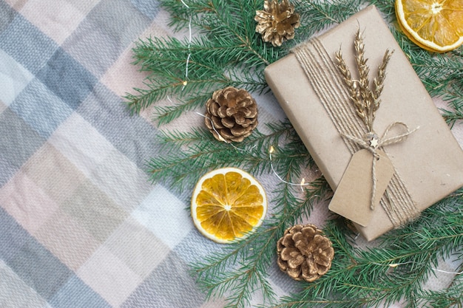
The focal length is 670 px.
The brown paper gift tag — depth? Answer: 60.0 cm
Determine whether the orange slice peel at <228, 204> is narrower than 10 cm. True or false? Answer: true
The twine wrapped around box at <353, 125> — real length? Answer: 18.6 cm
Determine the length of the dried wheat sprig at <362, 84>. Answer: 9.1 cm
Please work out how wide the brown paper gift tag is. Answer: 3.9 cm
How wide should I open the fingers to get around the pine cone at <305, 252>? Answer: 5.3 cm
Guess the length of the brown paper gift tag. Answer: 6.8 cm
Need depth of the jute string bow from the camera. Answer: 59.6 cm
